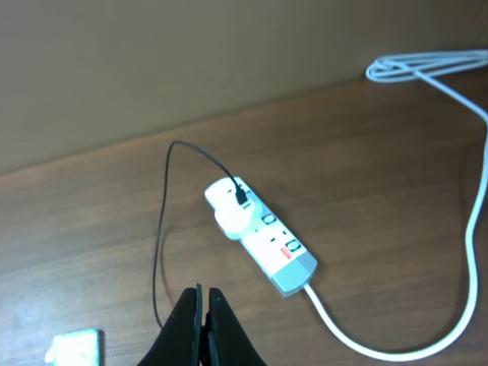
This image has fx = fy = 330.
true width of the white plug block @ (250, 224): 6.5 cm
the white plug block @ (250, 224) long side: 20.8 cm
